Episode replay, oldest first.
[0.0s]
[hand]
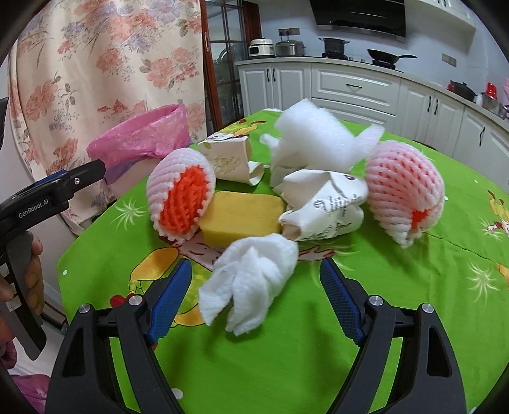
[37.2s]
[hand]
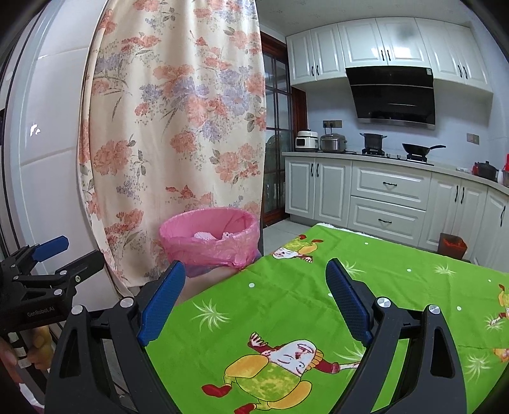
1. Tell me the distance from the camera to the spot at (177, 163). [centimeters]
54.9 cm
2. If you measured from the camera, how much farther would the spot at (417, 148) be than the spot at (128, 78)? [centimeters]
87.5 cm
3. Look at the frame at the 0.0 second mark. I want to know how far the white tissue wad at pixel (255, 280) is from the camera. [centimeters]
10.7 cm
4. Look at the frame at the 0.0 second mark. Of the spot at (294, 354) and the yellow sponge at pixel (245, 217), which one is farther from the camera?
the yellow sponge at pixel (245, 217)
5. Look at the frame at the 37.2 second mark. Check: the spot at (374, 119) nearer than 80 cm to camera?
no
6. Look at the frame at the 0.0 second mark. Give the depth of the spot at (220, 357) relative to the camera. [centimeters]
10.5 cm
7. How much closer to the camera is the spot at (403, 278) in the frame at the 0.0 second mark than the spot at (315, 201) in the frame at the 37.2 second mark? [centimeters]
182.5 cm
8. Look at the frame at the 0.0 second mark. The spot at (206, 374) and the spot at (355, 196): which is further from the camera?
the spot at (355, 196)
